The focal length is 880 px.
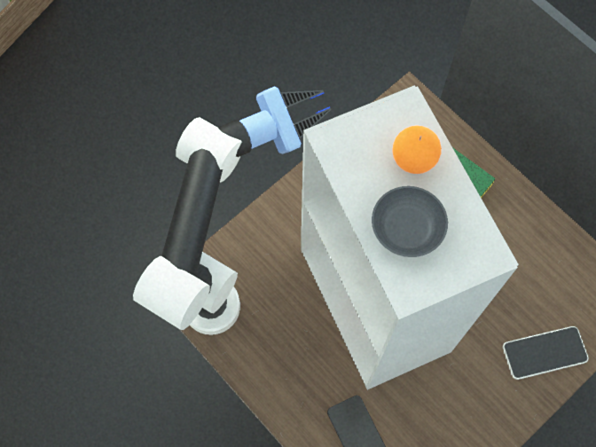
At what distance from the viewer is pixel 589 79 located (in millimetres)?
1783

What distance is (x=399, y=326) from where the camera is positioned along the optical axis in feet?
4.037

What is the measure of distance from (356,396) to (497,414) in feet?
0.879

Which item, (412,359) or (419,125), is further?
(412,359)

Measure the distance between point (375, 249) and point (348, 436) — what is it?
56.3 cm

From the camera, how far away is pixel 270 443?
8.448 ft

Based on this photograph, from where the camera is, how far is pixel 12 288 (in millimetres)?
2736

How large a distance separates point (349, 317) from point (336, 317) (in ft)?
0.086

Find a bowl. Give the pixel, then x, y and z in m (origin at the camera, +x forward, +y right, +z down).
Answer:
[410, 221], at (1.226, 0.156, -0.003)

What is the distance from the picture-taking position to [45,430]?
8.473 ft

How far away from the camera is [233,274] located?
1.545 meters

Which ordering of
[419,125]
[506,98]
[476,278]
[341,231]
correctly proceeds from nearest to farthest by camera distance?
1. [476,278]
2. [419,125]
3. [341,231]
4. [506,98]

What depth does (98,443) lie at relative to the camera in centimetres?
257.0

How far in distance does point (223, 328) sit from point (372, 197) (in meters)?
0.572

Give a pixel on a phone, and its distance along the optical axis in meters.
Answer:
(545, 352), 1.704 meters

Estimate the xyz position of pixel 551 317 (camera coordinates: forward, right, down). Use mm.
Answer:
(1736, 496, 185)

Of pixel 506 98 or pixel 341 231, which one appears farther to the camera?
pixel 506 98

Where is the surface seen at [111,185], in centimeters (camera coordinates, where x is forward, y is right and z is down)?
(286.1, -61.2, -12.3)

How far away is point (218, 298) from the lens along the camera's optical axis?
1537 mm
